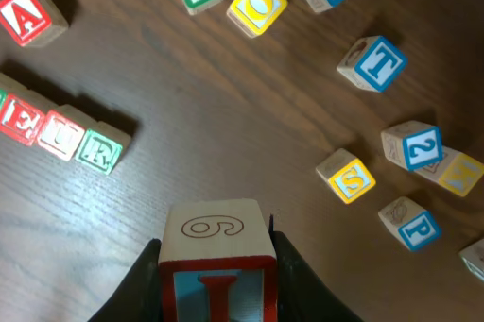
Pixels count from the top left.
the yellow-faced cube @ [342, 171] grip opening (cm): 4
